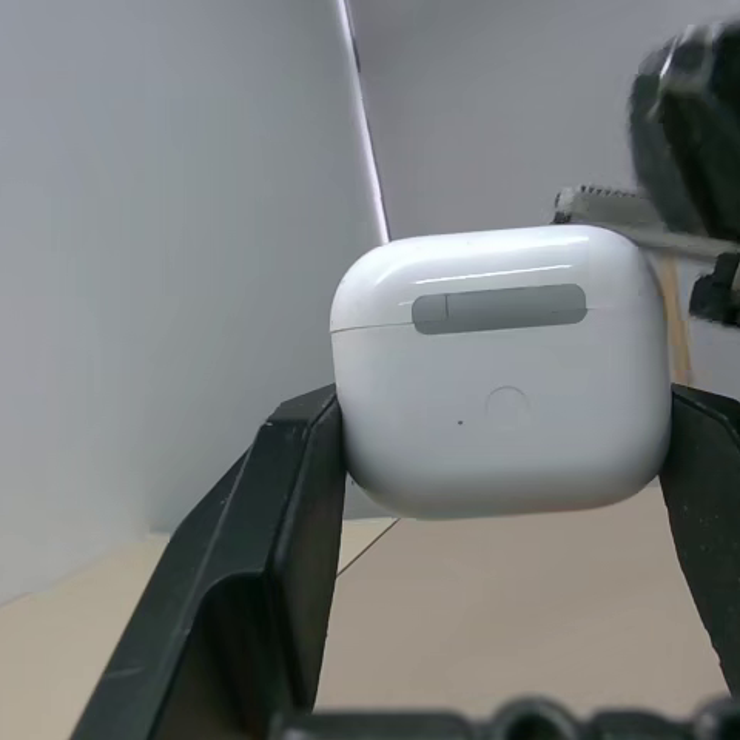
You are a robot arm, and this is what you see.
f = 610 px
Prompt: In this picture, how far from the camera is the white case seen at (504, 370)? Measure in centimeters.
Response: About 8.6 centimeters.

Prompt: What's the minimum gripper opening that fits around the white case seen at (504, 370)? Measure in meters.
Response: I'd put it at 0.047 meters.

